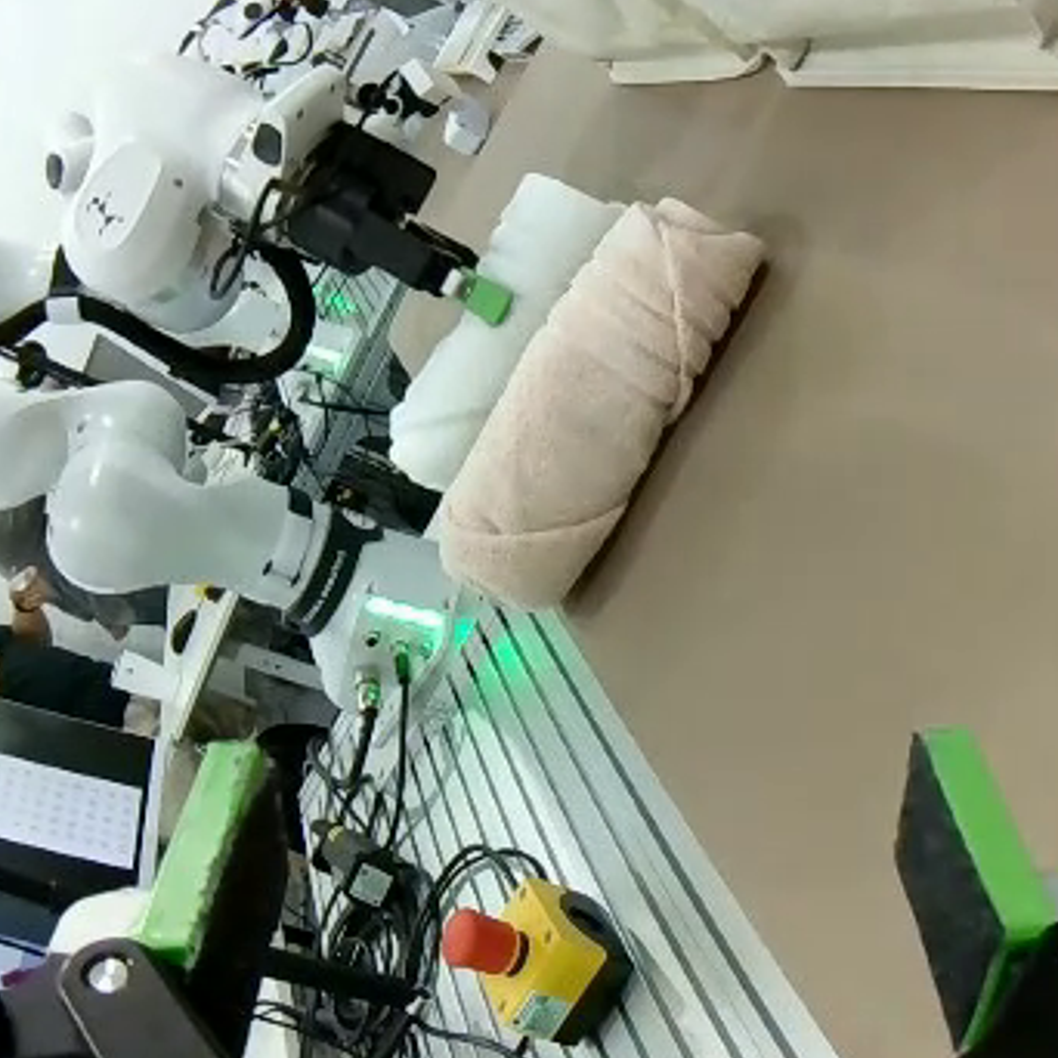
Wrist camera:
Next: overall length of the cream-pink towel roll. 0.212 m
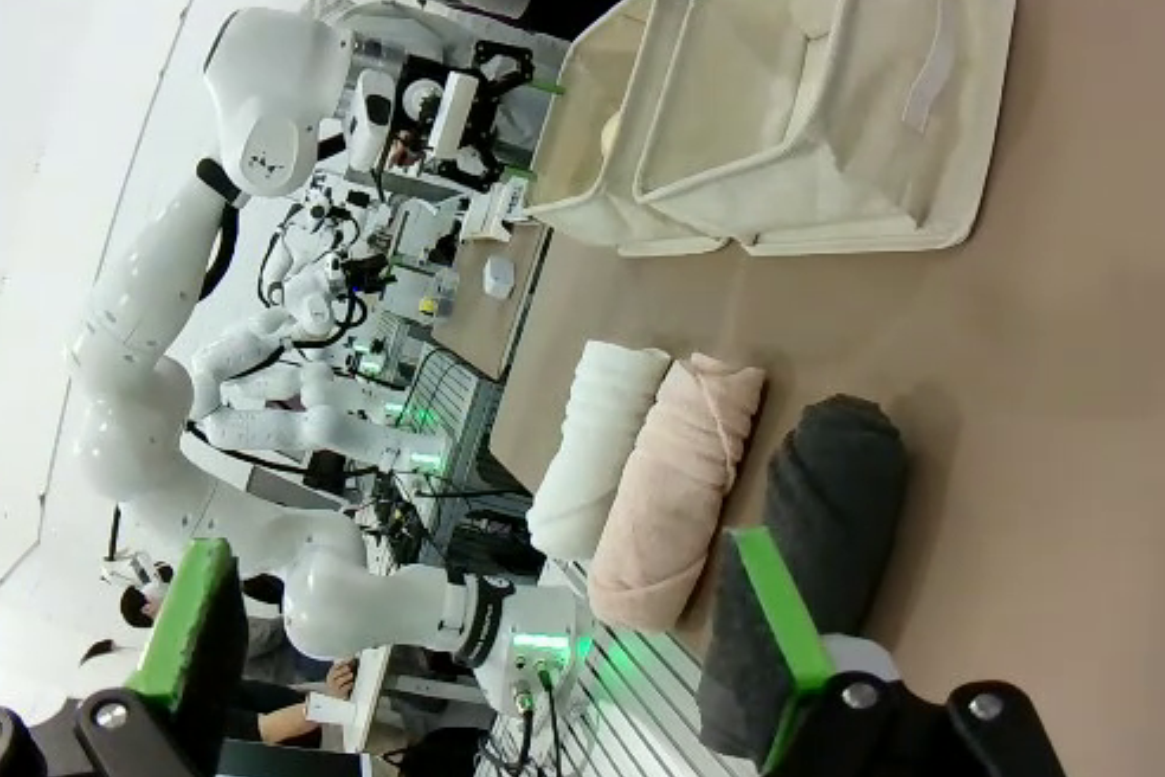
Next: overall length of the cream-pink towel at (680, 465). 0.214 m
